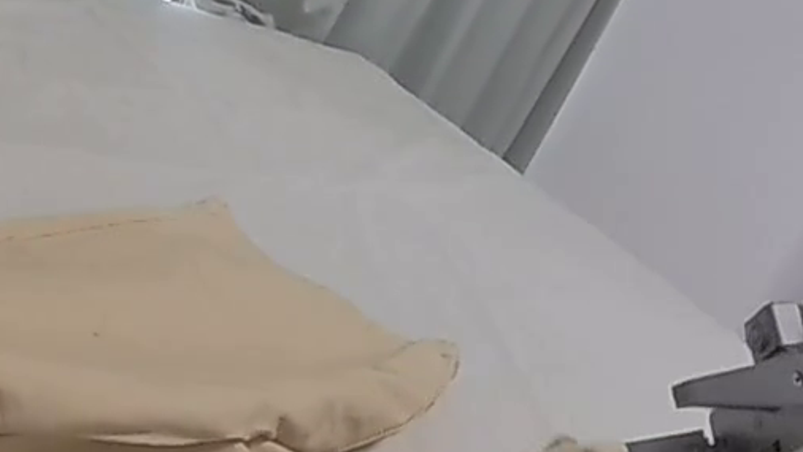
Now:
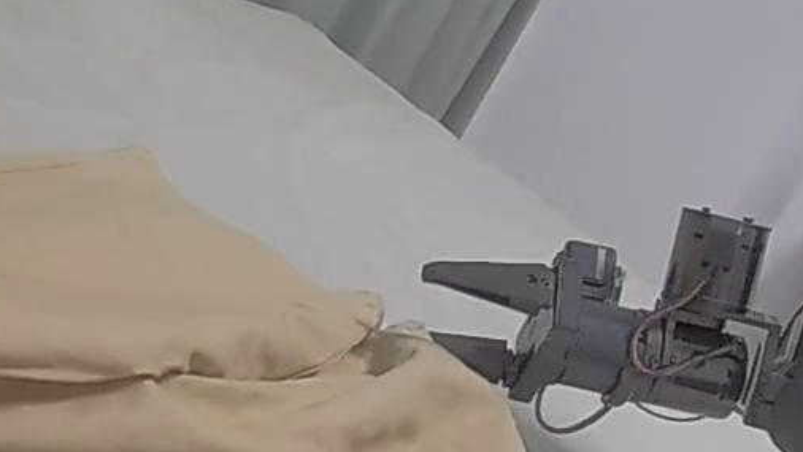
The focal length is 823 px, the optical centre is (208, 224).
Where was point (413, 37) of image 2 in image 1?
[474, 72]
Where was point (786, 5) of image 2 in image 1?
out of view
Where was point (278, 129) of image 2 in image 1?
[347, 174]
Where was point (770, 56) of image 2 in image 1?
out of view
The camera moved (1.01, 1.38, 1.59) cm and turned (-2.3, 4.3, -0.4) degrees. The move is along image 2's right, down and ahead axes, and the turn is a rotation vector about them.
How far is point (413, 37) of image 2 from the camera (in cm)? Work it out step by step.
Match in image 1: (474, 72)
Lens distortion: too large to triangulate
Depth by eye ≈ 201.5 cm
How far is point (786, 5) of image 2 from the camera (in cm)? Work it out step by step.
Match in image 1: out of view, so can't triangulate
Depth by eye ≈ 184.8 cm
